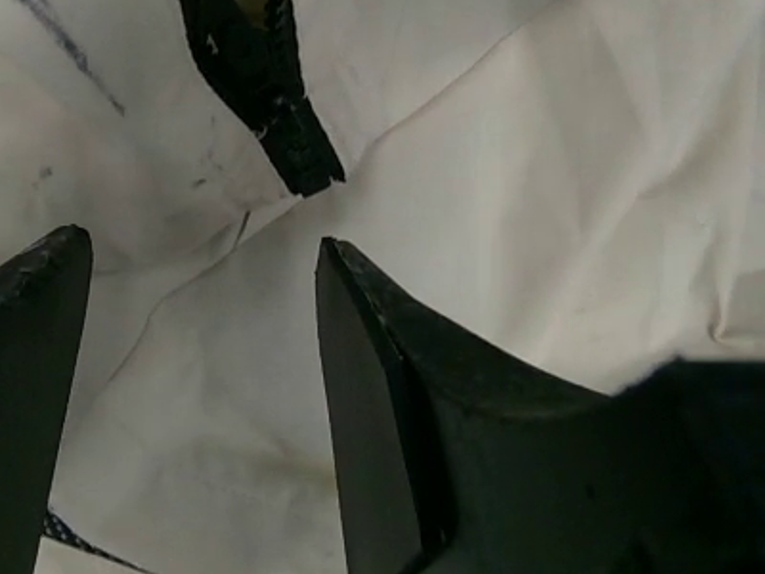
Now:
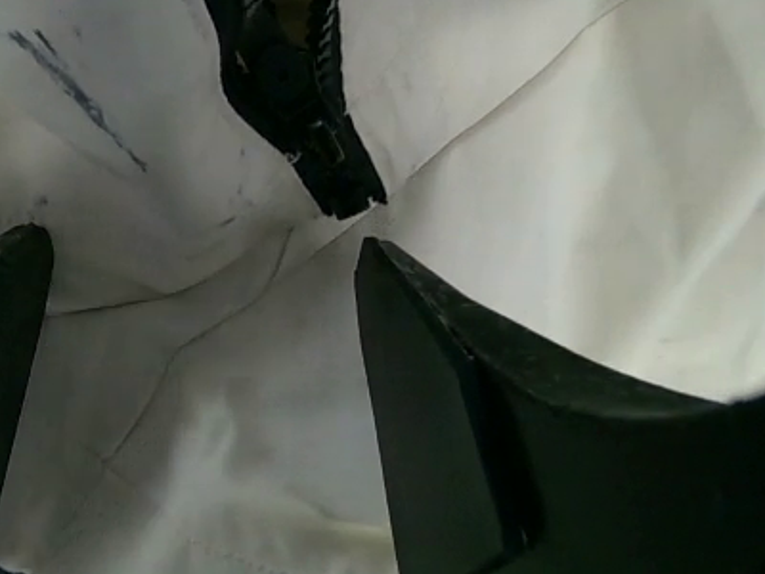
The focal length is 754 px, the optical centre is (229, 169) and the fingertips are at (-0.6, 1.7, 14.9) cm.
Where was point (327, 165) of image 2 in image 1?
[290, 142]
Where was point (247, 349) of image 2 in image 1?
[215, 300]
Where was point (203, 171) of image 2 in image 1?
[175, 129]
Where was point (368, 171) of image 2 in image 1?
[326, 149]
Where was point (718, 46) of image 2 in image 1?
[606, 54]
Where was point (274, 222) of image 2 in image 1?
[241, 189]
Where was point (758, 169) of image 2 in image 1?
[640, 159]
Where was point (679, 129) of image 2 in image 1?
[580, 124]
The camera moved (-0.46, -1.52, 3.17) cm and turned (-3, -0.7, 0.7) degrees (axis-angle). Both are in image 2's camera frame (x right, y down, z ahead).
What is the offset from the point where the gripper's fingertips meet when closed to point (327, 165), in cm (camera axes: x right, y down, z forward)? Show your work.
Match in image 1: (290, 142)
Lens distortion: small
With the camera's turn undone = (290, 142) rotated by (3, 0.7, -0.7) degrees = (299, 102)
Parallax in y = 102 - 165 = -63 px
Pixels from centre = 102 - 169 = -67 px
Depth = (focal length * move down - pixels from centre * move ahead) / parallax = (754 * (-1.52) - (-67) * 3.17) / (-63) = (-1146.08 - (-212.39)) / (-63) = -933.69 / (-63) = 14.8 cm
Right of the camera = (x - centre x) * depth / focal length = (327 - 229) * 14.8 / 754 = 1.9 cm
Down from the camera = (y - centre y) * depth / focal length = (165 - 169) * 14.8 / 754 = -0.1 cm
From the fingertips = (right, down, depth) - fingertips = (1.9, -0.1, 14.8) - (-0.6, 1.7, 14.9) = (2.5, -1.8, -0.1) cm
Would closing now pinch that exact spot? maybe
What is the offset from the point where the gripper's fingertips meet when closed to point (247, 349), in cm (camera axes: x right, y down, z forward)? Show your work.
Match in image 1: (215, 300)
Lens distortion: small
With the camera's turn undone = (215, 300) rotated by (3, 0.7, -0.7) degrees = (226, 260)
Parallax in y = 260 - 349 = -89 px
Pixels from centre = 260 - 169 = 91 px
Depth = (focal length * move down - pixels from centre * move ahead) / parallax = (754 * (-1.52) - 91 * 3.17) / (-89) = (-1146.08 - 288.47) / (-89) = -1434.55 / (-89) = 16.1 cm
Right of the camera = (x - centre x) * depth / focal length = (247 - 229) * 16.1 / 754 = 0.4 cm
Down from the camera = (y - centre y) * depth / focal length = (349 - 169) * 16.1 / 754 = 3.8 cm
From the fingertips = (right, down, depth) - fingertips = (0.4, 3.8, 16.1) - (-0.6, 1.7, 14.9) = (1.0, 2.1, 1.2) cm
Would closing now pinch that exact spot? no
